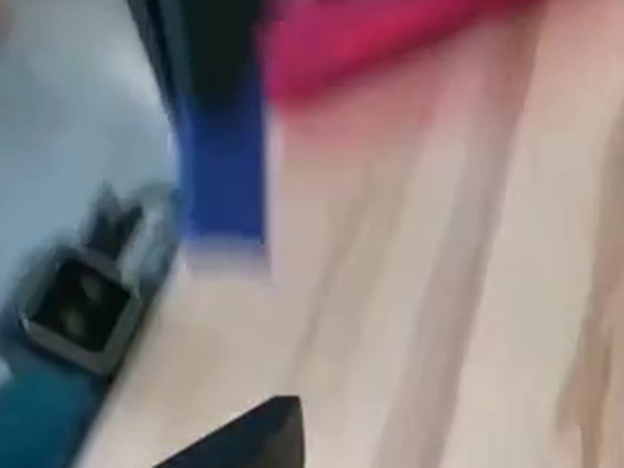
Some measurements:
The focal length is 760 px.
* **nearest to cam (the spot at (525, 308)|the spot at (611, 57)):** the spot at (525, 308)
* **viewer distance to the spot at (126, 336):** 14.0in
* **the spot at (189, 143) depth from viewpoint:** 7.2in
* **distance from camera to the spot at (124, 238):** 14.8in
* **distance camera to the spot at (98, 71):** 136.9in
* **depth at the spot at (394, 417):** 9.1in
